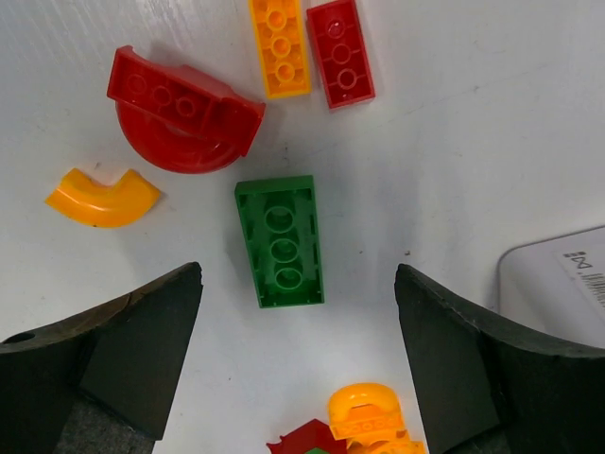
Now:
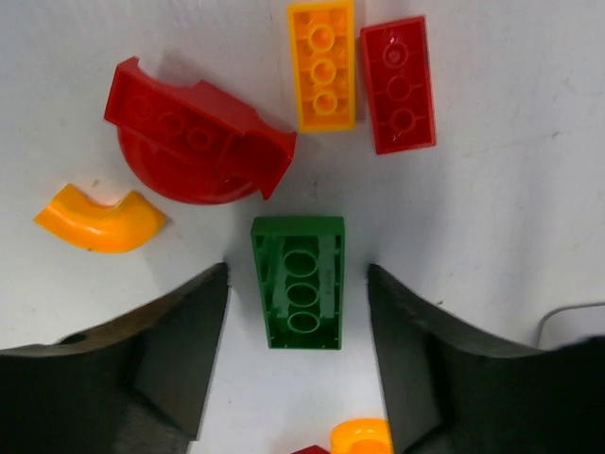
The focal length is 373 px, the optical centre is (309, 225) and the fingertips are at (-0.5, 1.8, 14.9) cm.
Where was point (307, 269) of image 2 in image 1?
[286, 224]
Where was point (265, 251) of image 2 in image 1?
[248, 210]
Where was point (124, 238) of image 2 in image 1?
[124, 213]
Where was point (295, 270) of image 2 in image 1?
[276, 227]
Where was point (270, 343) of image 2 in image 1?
[261, 303]
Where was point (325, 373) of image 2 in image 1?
[315, 331]
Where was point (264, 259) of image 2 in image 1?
[248, 219]
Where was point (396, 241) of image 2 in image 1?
[360, 196]
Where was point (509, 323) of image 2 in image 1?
[471, 266]
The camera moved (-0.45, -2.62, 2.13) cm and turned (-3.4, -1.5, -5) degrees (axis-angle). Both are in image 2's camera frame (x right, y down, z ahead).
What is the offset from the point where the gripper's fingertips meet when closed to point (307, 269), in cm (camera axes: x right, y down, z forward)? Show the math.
In image 1: (286, 224)
Lens distortion: small
Corrected for the turn = (286, 224) rotated by (3.4, 1.5, 5) degrees = (297, 200)
Disparity in y = 200 − 269 = -69 px
Pixels from centre = 200 − 225 = -25 px
Depth = (focal length × move down − pixels from centre × move ahead) ÷ disparity = (373 × (-2.62) − (-25) × 2.13) ÷ (-69) = (-977.26 − (-53.25)) ÷ (-69) = -924.01 ÷ (-69) = 13.4 cm
Right of the camera = (x − centre x) × depth ÷ focal length = (307 − 309) × 13.4 ÷ 373 = -0.1 cm
Down from the camera = (y − centre y) × depth ÷ focal length = (269 − 225) × 13.4 ÷ 373 = 1.6 cm
Offset = (right, down, depth) − fingertips = (-0.1, 1.6, 13.4) − (-0.5, 1.8, 14.9) = (0.4, -0.2, -1.5) cm
If I closed now, would that point be between the fingertips? maybe
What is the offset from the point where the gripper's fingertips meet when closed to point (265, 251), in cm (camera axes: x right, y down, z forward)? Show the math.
In image 1: (248, 210)
Lens distortion: small
Corrected for the turn = (248, 210) rotated by (3.4, 1.5, 5) degrees = (260, 183)
Disparity in y = 183 − 251 = -68 px
Pixels from centre = 183 − 225 = -42 px
Depth = (focal length × move down − pixels from centre × move ahead) ÷ disparity = (373 × (-2.62) − (-42) × 2.13) ÷ (-68) = (-977.26 − (-89.46)) ÷ (-68) = -887.8 ÷ (-68) = 13.1 cm
Right of the camera = (x − centre x) × depth ÷ focal length = (265 − 309) × 13.1 ÷ 373 = -1.5 cm
Down from the camera = (y − centre y) × depth ÷ focal length = (251 − 225) × 13.1 ÷ 373 = 0.9 cm
Offset = (right, down, depth) − fingertips = (-1.5, 0.9, 13.1) − (-0.5, 1.8, 14.9) = (-1.0, -0.9, -1.8) cm
If I closed now, would that point be between the fingertips? no
